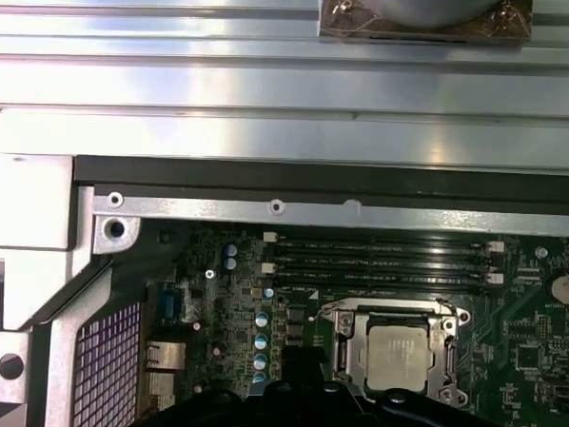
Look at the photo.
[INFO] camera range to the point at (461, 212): 11.5 centimeters
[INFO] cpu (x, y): (400, 357)
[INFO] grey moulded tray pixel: Not in frame
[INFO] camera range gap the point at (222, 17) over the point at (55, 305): 17.4 centimeters
